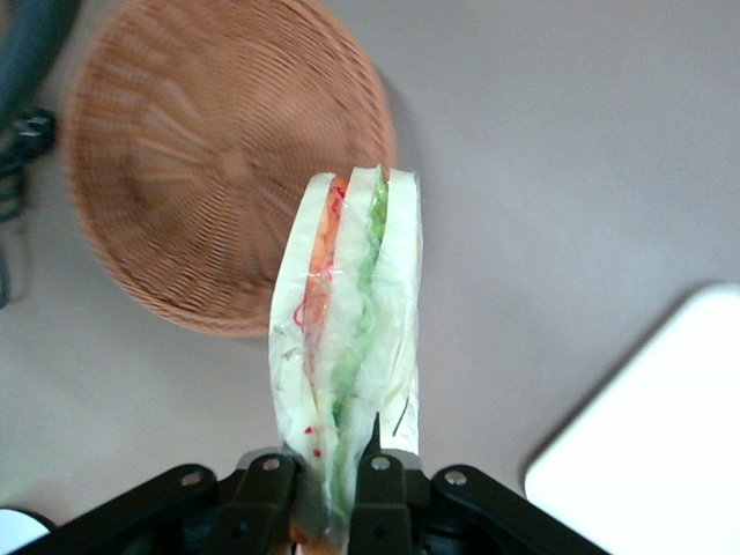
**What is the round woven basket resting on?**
A light grey surface.

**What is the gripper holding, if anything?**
It is holding a sandwich in clear wrapping.

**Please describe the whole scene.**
A black gripper holds a sandwich in clear wrapping above a light grey surface. A round, tan woven basket sits at the upper left, and a white object with rounded corners is at the lower right. Part of a dark cable and a dark bluish object show at the left edge.

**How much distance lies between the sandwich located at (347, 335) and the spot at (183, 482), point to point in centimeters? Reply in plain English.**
Best guess: 5.9 cm.

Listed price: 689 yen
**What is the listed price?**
689 yen

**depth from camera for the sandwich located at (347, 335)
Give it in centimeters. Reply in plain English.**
It's about 14.0 cm away.

